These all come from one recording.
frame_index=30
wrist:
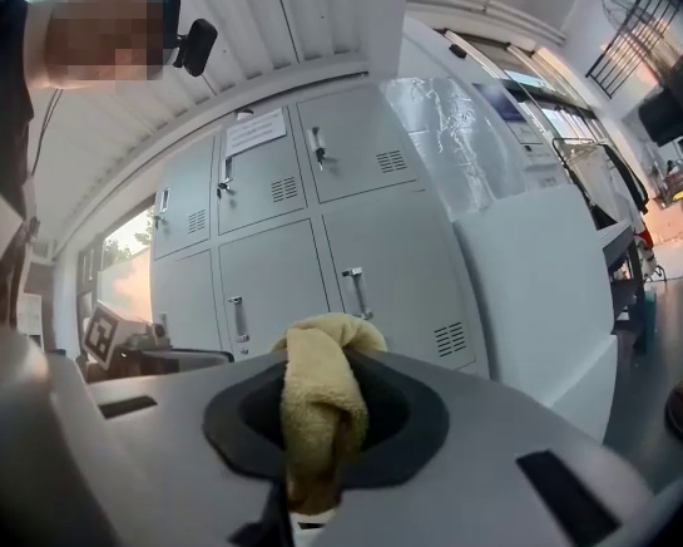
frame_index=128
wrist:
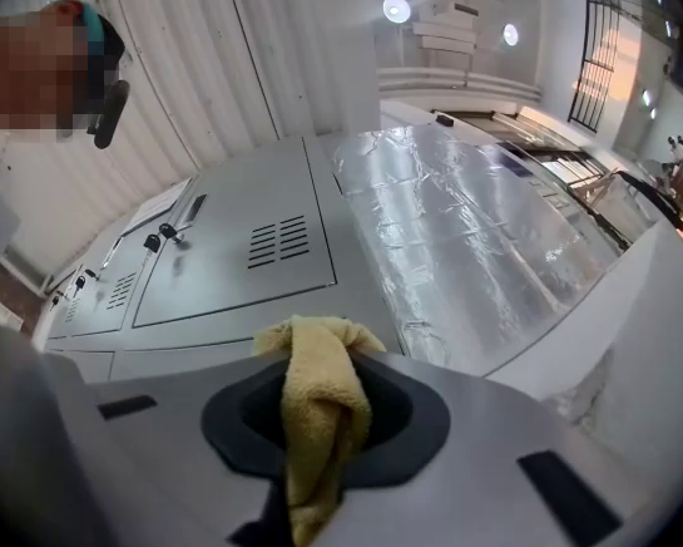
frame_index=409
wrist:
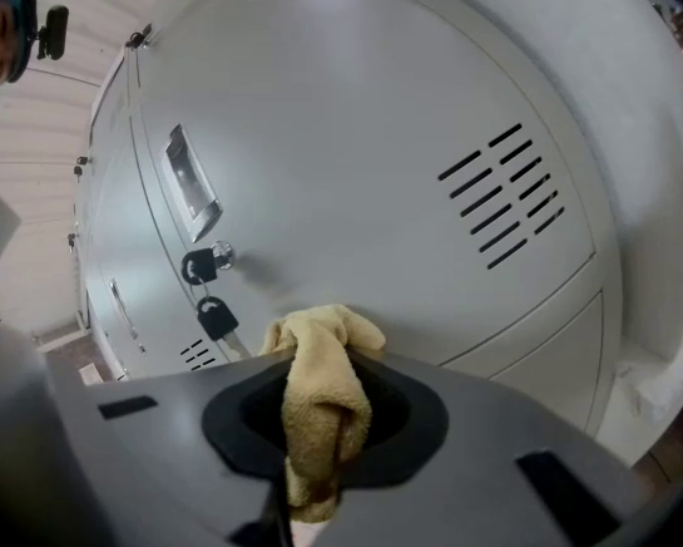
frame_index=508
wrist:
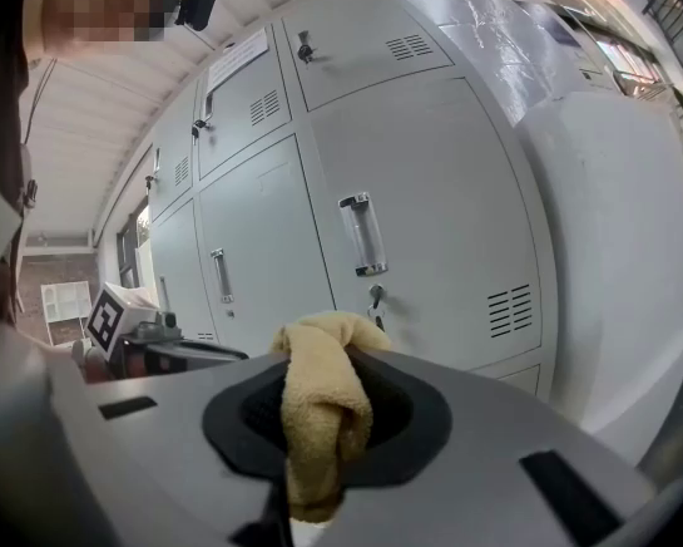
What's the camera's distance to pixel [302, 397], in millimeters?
72 millimetres

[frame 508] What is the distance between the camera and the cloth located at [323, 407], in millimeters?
75 millimetres

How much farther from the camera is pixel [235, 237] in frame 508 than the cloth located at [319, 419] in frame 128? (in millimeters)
247 millimetres

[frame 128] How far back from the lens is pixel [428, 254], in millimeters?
249 millimetres

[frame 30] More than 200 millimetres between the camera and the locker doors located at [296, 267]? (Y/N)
Y

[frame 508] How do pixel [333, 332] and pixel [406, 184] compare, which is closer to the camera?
pixel [333, 332]

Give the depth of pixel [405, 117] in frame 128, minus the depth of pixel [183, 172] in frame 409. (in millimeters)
1508 millimetres

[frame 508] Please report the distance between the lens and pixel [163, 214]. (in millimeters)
406 millimetres

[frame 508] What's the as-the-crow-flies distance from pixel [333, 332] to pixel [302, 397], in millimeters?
39 millimetres

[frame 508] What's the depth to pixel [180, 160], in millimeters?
365 millimetres

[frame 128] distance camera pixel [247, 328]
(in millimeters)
146 millimetres

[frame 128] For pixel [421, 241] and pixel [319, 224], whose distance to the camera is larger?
pixel [421, 241]

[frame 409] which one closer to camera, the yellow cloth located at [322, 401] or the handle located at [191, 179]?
the yellow cloth

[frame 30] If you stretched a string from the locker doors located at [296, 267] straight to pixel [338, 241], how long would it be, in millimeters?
116 millimetres

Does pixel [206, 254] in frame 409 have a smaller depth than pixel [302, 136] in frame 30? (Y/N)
Y

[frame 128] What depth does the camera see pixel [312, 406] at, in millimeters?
78 millimetres

